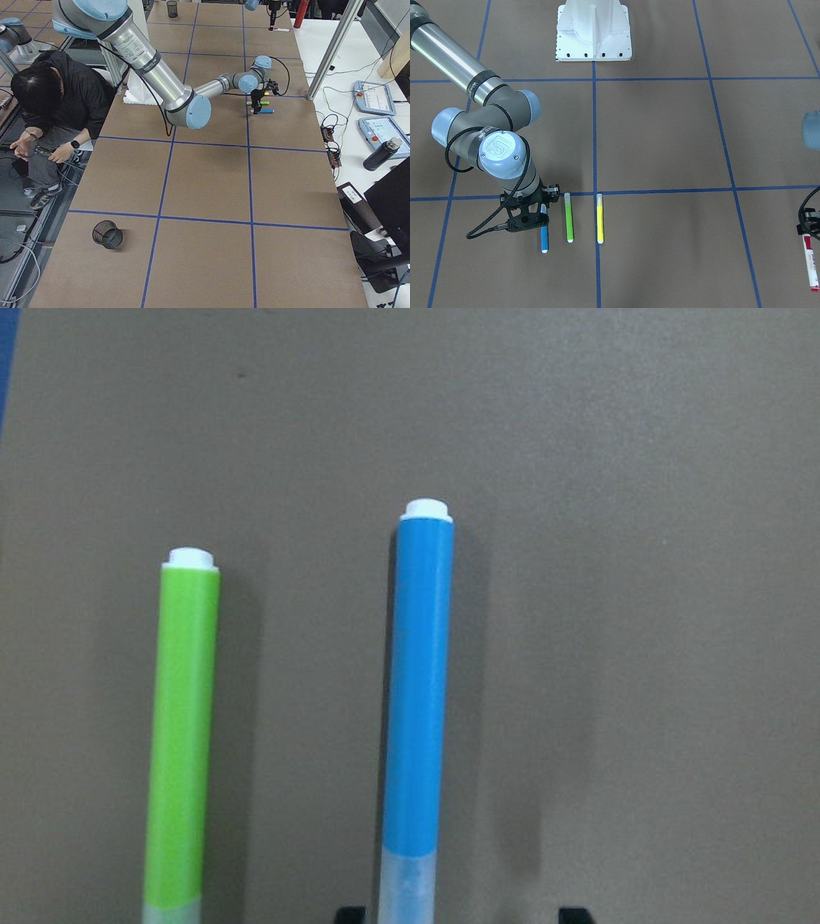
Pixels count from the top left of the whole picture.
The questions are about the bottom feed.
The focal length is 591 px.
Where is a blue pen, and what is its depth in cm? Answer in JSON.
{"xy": [422, 694], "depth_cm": 16.4}
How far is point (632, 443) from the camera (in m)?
0.18
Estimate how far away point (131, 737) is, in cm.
17.4
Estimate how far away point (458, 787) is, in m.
0.17
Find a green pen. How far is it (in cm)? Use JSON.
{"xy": [183, 733], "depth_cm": 16.0}
